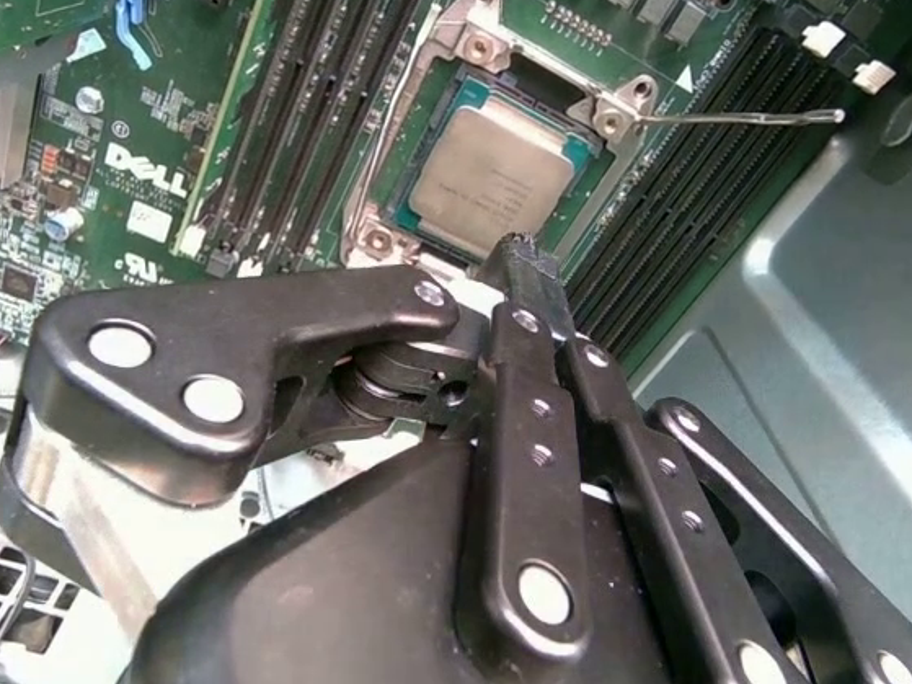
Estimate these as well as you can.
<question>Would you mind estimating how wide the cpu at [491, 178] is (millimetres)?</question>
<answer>Roughly 43 millimetres.</answer>
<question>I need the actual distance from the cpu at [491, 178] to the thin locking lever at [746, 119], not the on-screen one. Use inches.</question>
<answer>3.2 inches</answer>
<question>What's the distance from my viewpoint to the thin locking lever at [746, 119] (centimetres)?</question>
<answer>Somewhere near 20.1 centimetres.</answer>
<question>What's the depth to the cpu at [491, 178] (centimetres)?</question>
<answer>The depth is 20.4 centimetres.</answer>
